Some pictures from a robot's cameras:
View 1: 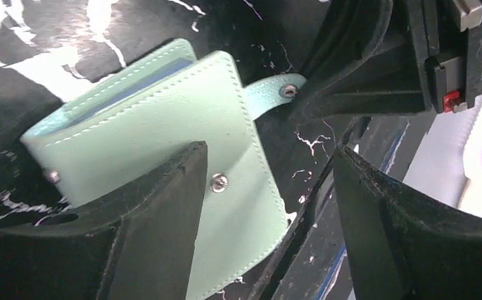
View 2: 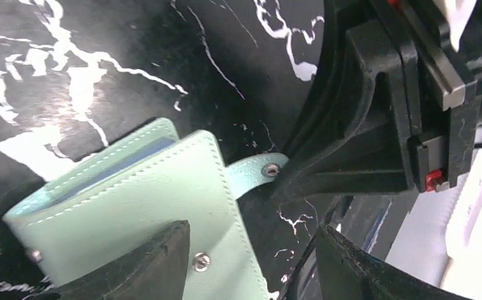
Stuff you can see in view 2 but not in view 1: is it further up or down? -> up
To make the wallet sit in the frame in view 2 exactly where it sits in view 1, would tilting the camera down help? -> yes
